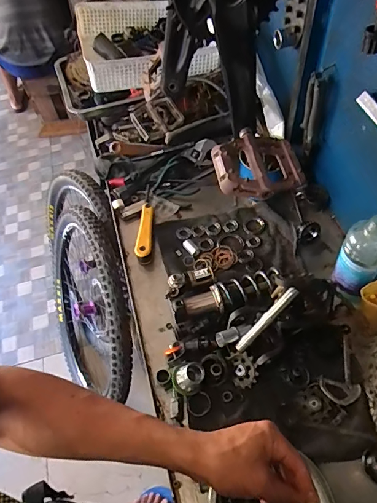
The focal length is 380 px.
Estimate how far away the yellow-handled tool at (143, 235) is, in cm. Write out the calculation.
Edge pixels: (146, 203), (142, 260)
Physical size parallel to the image plane ≈ 11.4 cm
Size in the image = √((146 − 142)² + (260 − 203)²) = 57 px
Distance from the camera = focal length × physical size / size in the image = 380 × 11.4 / 57 = 76.0 cm
